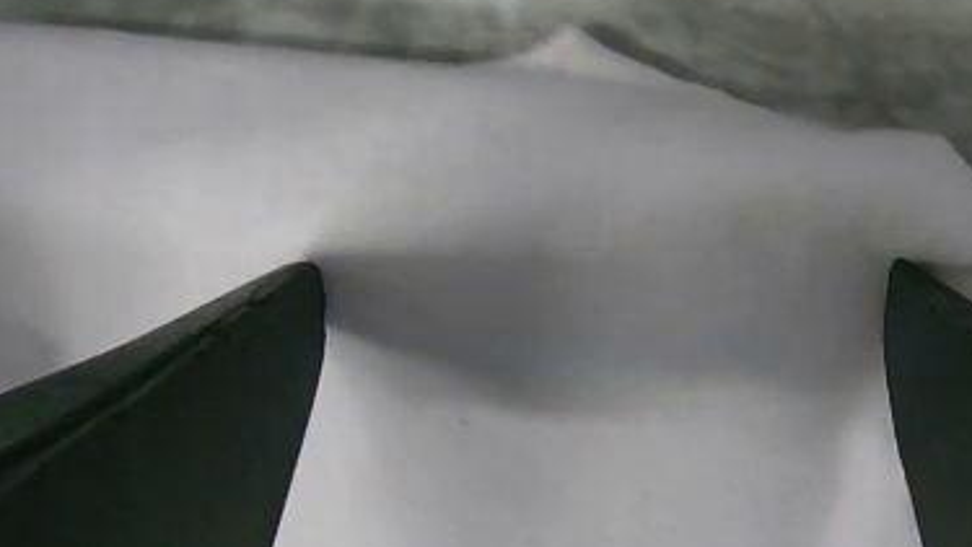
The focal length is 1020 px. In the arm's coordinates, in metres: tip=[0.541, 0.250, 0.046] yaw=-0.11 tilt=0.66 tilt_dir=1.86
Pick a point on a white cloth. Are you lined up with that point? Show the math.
White cloth: pixel (600, 545)
Spot straight below the gripper: (611, 275)
Offset right in the picture ~ -0.004 m
Offset up in the picture ~ -0.050 m
Picture right, in the arm's axes = (cos(yaw), sin(yaw)) = (cos(-0.11), sin(-0.11)) = (0.994, -0.110)
Picture up, in the arm's axes = (-sin(yaw), cos(yaw)) = (0.110, 0.994)
Move = offset right * picture right + offset up * picture up = -0.004 * (0.994, -0.110) + (-0.050) * (0.110, 0.994) = (-0.009, -0.049) m
Target = tip + move = (0.541, 0.250) + (-0.009, -0.049) = (0.532, 0.201) m
Length of the move = sqrt((-0.009)**2 + (-0.049)**2) = 0.050 m
Lined up (within 0.02 m)? 0.050 >= 0.02, so no
